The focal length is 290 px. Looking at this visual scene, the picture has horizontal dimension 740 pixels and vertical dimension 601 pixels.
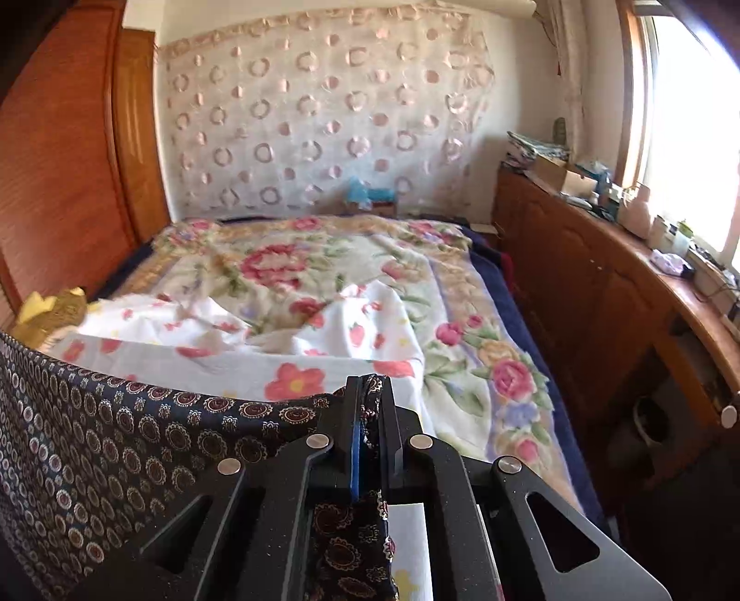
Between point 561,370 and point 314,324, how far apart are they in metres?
1.05

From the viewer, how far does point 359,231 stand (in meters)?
1.03

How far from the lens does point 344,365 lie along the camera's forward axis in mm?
236

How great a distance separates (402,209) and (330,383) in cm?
161.9

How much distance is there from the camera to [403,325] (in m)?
0.58

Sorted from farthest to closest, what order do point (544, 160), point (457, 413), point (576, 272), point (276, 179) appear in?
1. point (276, 179)
2. point (544, 160)
3. point (576, 272)
4. point (457, 413)

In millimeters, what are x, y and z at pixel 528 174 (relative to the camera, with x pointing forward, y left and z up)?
(1242, -854, 757)

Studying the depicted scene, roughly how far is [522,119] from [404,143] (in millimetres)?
818

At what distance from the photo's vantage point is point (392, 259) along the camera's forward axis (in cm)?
87.7

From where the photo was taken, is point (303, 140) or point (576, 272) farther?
point (303, 140)

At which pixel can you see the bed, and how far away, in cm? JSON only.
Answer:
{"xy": [463, 295], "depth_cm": 73.9}

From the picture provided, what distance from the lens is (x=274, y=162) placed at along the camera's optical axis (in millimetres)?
1524

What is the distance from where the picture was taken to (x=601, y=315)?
0.79m

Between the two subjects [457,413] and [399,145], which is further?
[399,145]

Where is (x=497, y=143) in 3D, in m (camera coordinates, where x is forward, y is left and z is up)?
(1.429, -0.793, 1.065)

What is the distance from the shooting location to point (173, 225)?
104.1 cm

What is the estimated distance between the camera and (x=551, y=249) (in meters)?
1.09

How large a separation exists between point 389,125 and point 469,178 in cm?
59.4
